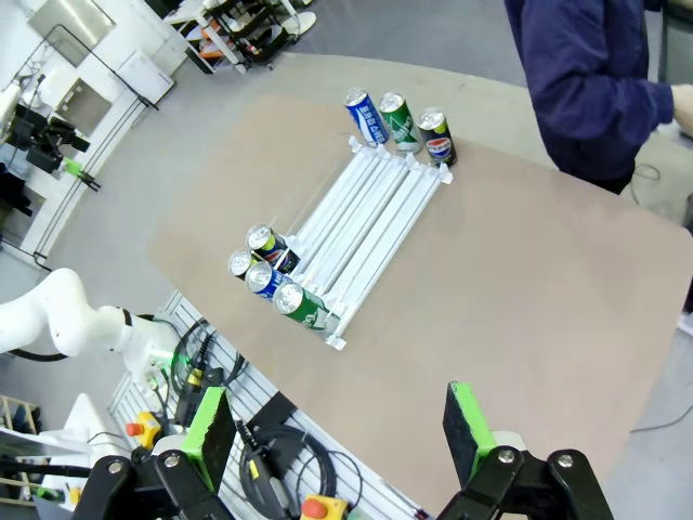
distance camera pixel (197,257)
92.2 cm
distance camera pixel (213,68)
328.8 cm
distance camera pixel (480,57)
198.4 cm
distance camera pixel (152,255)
101.5 cm
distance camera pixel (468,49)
205.1 cm
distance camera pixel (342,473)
72.0 cm
